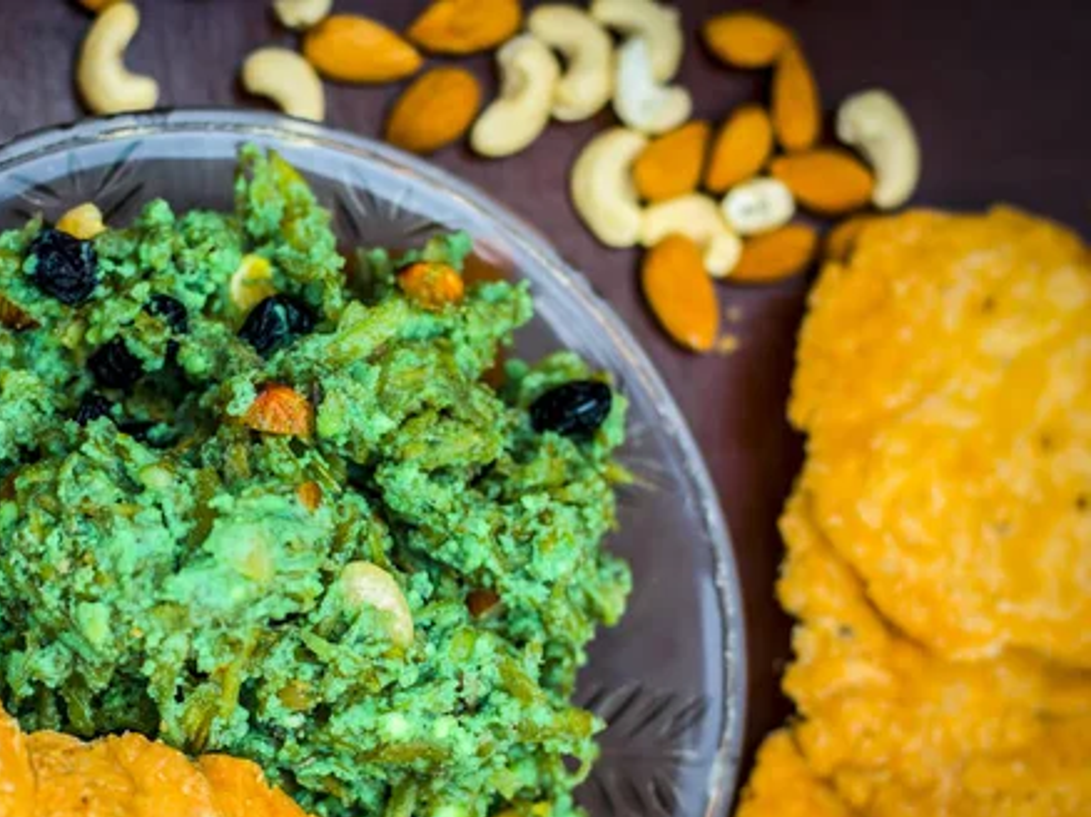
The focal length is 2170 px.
In the comparison between the cashew nut located at <516, 98> and the green halwa, the closer to the camera is the green halwa.
The golden fried snack located at <930, 721> appears at a camera distance of 42 cm.
In this photo, of the spot at <399, 357> and the spot at <932, 726>, the one closer to the camera is the spot at <399, 357>.
The distance from the green halwa located at <227, 531> to the cashew nut located at <516, 98> is 14 cm.
In camera coordinates, the spot at <883, 48> has a depth of 45 cm.
Of the glass bowl and the spot at <830, 8>, the one farther from the camera is the spot at <830, 8>.
The distance between the camera and the fried cracker located at <960, 429> comes out to 42 cm.
